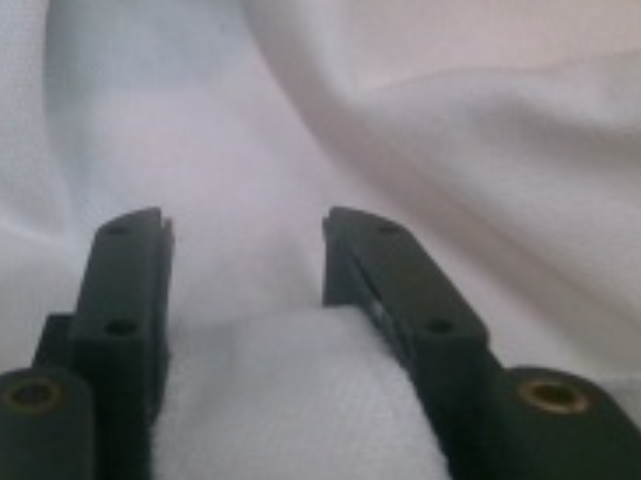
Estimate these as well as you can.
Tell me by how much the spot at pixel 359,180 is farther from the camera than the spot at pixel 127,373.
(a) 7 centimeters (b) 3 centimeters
(b)
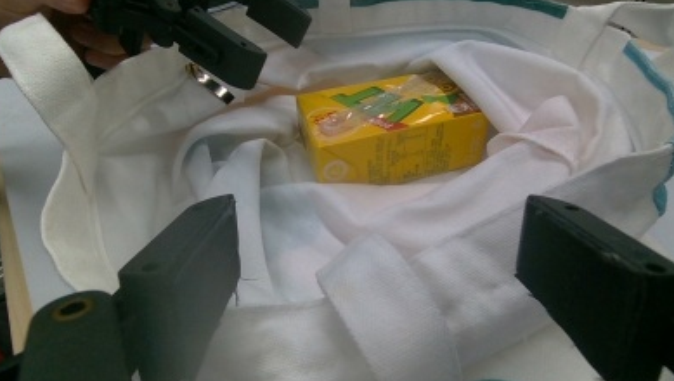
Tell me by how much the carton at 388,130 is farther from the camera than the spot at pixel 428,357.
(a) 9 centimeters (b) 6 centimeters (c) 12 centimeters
(c)
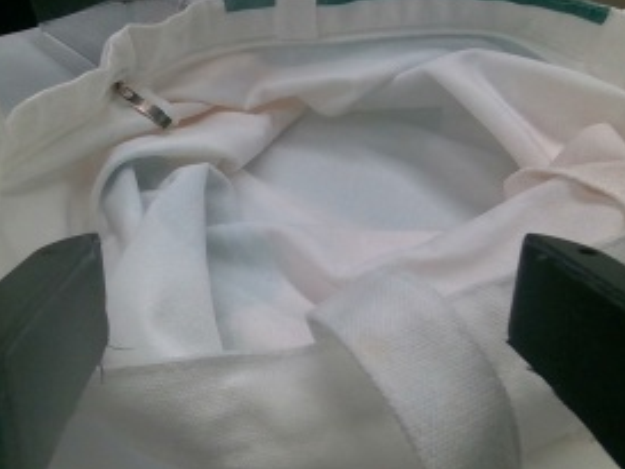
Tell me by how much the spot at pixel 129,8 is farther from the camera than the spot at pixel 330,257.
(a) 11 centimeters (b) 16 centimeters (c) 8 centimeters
(a)
